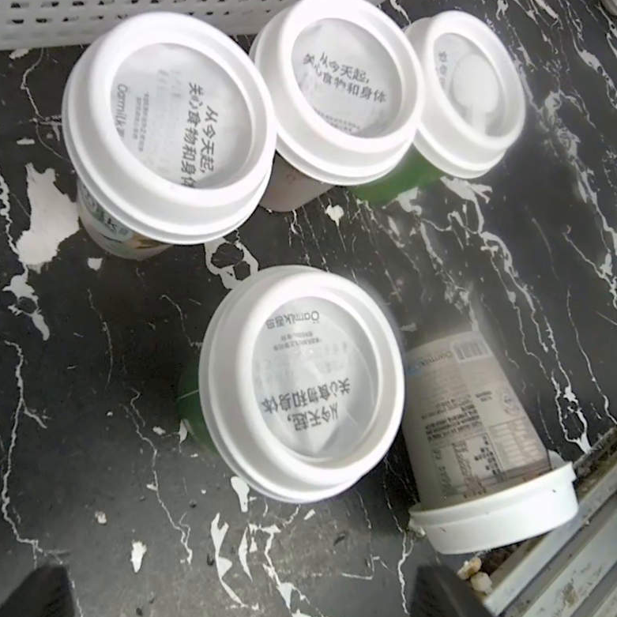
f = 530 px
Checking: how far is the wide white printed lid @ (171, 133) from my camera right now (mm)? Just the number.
175
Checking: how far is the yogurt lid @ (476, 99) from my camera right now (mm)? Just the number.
247
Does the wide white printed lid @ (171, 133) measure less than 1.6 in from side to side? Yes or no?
No
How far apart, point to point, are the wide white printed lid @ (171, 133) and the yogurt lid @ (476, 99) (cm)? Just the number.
15.4
